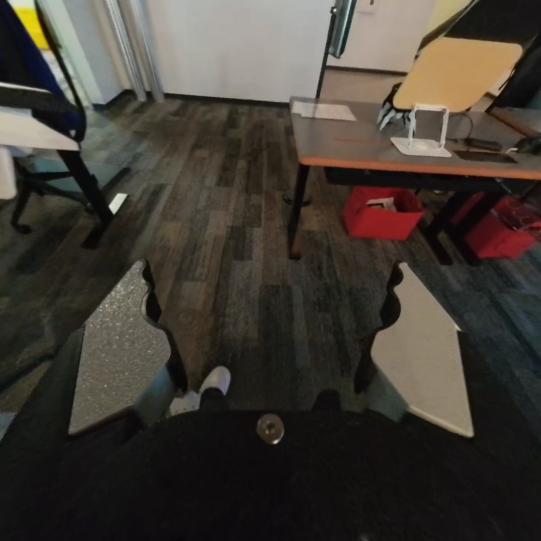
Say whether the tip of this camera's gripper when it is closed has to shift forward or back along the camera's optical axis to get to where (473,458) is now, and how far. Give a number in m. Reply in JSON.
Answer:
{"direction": "back", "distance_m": 0.104}

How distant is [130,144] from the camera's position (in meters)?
2.316

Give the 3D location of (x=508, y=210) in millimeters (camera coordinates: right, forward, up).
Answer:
(1571, 1500, 400)

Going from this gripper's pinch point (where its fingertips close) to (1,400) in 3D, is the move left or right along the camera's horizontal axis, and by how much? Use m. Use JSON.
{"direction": "left", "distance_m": 1.072}

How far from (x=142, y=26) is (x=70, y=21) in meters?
0.709

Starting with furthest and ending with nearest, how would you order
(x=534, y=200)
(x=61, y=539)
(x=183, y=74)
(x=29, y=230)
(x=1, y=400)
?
1. (x=183, y=74)
2. (x=534, y=200)
3. (x=29, y=230)
4. (x=1, y=400)
5. (x=61, y=539)

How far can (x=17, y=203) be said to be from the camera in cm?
141.7

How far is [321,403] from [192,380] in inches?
43.41

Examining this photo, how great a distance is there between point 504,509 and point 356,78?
21.013 feet

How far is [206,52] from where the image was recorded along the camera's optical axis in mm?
2877

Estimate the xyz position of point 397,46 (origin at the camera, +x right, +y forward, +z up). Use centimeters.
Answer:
(269.5, 483.0, 476.4)

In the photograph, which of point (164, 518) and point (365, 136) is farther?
point (365, 136)

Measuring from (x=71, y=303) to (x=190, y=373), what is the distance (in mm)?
759

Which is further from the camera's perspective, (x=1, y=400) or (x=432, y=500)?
(x=1, y=400)

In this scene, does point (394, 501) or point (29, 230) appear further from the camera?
point (29, 230)

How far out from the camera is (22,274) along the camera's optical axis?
50.09 inches

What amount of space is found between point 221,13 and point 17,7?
367.9 cm

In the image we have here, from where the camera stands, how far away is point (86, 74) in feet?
8.359

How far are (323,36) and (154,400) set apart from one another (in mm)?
4021

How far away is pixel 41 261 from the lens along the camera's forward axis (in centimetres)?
133.8

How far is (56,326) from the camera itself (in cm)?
110.7

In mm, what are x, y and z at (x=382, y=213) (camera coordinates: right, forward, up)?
(719, 1453, 365)

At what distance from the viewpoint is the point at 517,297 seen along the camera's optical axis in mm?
1414

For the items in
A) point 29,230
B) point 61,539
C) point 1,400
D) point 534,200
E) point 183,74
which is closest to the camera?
point 61,539

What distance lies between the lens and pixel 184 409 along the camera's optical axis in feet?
3.010

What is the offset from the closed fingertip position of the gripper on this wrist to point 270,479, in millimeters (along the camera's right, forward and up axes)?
(0, -110, -54)

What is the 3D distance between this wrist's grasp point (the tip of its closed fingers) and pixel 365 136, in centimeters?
115.0
